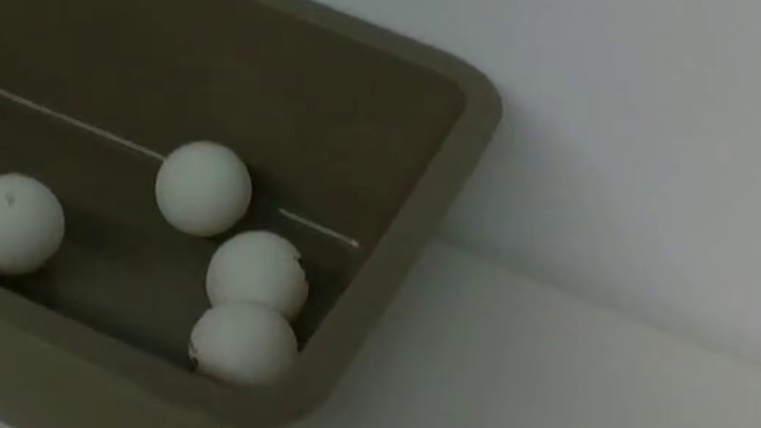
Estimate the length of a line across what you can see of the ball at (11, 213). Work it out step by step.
Real span ≈ 3.9 cm
Endpoints: (11, 174), (11, 275)
Span in pixels = 275 - 174 = 101 px
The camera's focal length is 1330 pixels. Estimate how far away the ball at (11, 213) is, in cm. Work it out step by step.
Depth = focal length * real span / span in pixels = 1330 * 3.9 / 101 = 51.4 cm
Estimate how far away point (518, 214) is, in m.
0.584
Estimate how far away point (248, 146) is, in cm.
58.6
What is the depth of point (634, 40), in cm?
51.4
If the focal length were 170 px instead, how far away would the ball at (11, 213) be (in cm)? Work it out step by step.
Depth = focal length * real span / span in pixels = 170 * 3.9 / 101 = 6.6 cm
